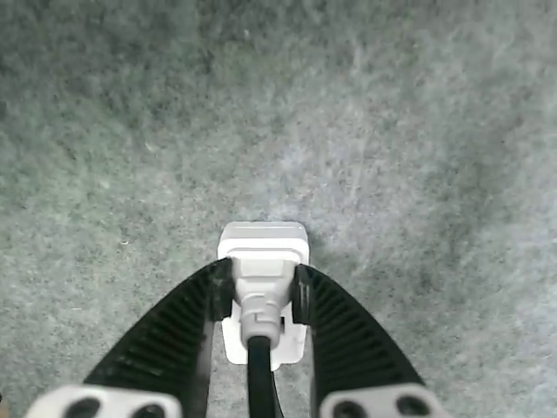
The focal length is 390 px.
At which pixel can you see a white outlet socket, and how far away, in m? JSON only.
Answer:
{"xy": [263, 239], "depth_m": 0.130}

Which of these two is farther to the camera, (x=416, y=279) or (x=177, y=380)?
(x=416, y=279)

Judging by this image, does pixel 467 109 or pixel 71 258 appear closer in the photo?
pixel 467 109

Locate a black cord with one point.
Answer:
(259, 379)

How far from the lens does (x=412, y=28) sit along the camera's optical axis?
106 millimetres

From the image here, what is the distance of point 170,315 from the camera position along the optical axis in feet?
0.319

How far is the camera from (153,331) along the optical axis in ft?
0.299

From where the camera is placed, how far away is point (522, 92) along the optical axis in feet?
0.373

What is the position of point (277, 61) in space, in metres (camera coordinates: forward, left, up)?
(0.111, -0.001, 0.041)

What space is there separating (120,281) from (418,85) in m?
0.124

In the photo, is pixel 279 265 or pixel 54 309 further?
pixel 54 309

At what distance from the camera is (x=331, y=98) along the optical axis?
0.116 meters

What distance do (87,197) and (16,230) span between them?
0.032 metres

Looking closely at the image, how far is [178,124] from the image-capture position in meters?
0.121

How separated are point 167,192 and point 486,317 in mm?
128

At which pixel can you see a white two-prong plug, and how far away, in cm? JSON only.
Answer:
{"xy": [259, 300], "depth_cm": 12.0}

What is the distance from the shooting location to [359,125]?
0.119 metres

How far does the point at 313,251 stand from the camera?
5.57 inches

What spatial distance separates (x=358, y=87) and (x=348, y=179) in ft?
0.095

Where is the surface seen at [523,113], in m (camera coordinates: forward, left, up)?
(0.116, -0.073, 0.027)
